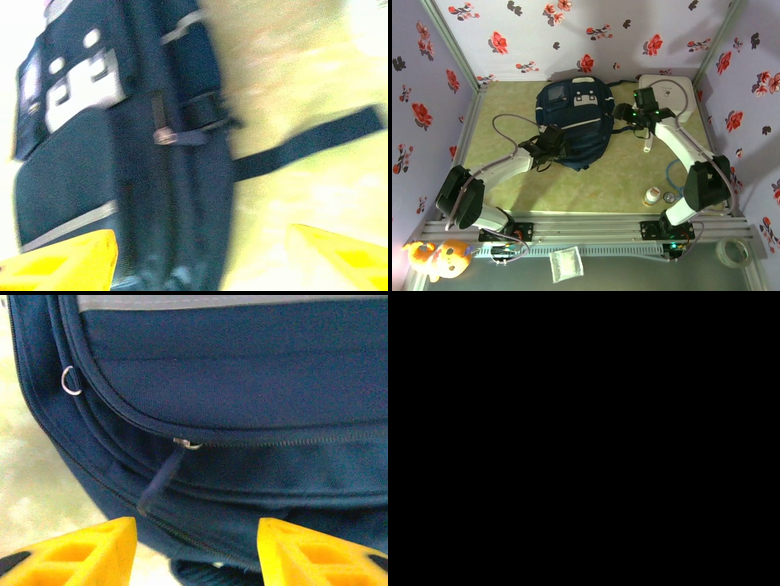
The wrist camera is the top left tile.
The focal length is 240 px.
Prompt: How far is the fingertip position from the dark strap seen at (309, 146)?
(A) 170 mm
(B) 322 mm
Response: A

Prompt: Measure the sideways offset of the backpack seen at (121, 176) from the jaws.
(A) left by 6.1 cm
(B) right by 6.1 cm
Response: A

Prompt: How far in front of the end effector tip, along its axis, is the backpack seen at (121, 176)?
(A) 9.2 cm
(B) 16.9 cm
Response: A

